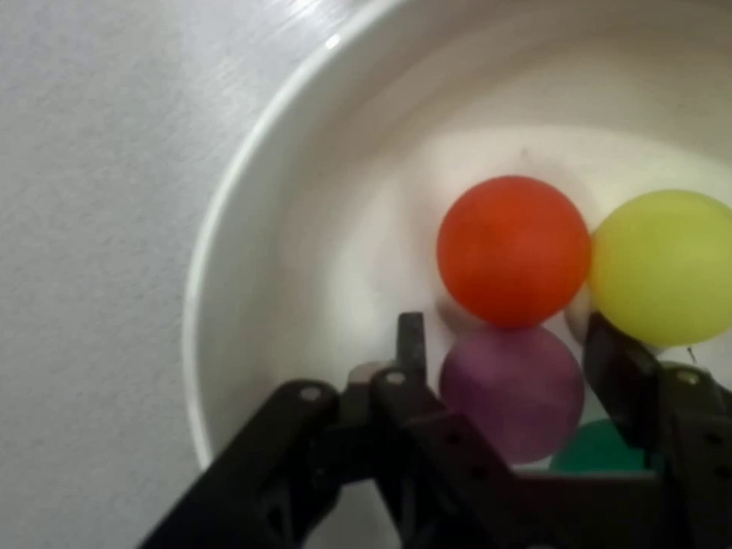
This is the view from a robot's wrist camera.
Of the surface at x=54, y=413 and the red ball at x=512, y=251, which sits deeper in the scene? That's the surface at x=54, y=413.
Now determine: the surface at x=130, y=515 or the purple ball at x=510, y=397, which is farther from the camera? The surface at x=130, y=515 is deeper.
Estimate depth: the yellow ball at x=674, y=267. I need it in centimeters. Maybe 13.3 cm.
